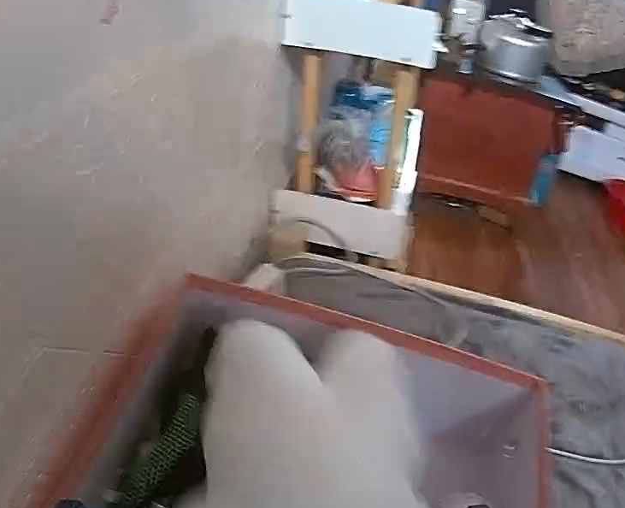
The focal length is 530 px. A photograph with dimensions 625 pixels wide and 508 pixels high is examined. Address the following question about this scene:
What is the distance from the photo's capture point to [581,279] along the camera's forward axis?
1566 mm

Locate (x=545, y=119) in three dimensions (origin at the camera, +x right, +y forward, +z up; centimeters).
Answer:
(73.3, 150.3, 44.8)

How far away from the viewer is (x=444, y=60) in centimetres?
155.2

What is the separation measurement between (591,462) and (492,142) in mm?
1266

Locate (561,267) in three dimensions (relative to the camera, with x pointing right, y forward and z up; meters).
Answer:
(0.823, 1.597, -0.014)

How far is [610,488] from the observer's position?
513 millimetres

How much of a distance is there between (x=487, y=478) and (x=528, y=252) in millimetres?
1304

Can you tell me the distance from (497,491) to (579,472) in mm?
176

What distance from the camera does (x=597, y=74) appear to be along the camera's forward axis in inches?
82.40

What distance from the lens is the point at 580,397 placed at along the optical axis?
625 mm

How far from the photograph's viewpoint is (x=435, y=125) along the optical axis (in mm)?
1667

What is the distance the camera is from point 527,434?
440mm

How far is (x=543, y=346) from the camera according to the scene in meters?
0.683

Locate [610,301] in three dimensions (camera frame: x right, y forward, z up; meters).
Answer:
(0.968, 1.495, -0.110)

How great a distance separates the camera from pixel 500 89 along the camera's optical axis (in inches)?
59.76
